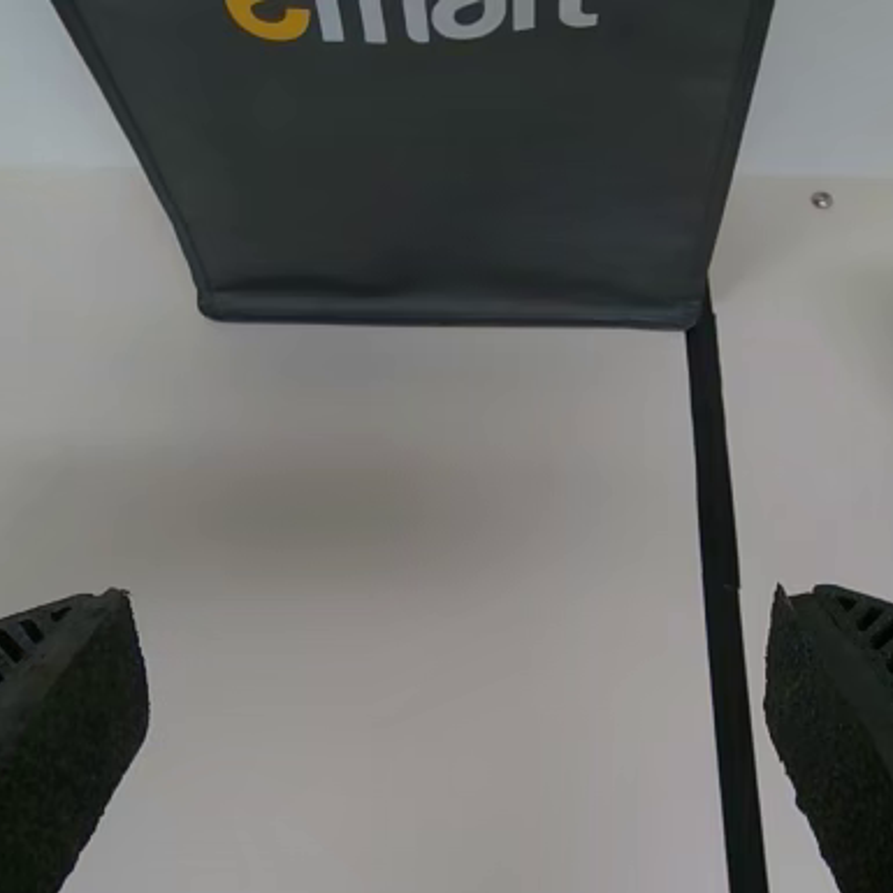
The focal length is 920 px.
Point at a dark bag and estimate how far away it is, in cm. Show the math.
Location: (362, 161)
Opposite edges: (144, 163), (734, 163)
Apparent size = 734 - 144 = 590 px
True size ≈ 29.1 cm
Depth = focal length × true size / apparent size = 920 × 29.1 / 590 = 45.4 cm
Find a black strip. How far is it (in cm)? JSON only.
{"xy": [722, 557], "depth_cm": 47.9}
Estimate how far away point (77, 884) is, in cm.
40.5
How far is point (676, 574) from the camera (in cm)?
47.5
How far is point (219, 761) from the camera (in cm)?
42.9
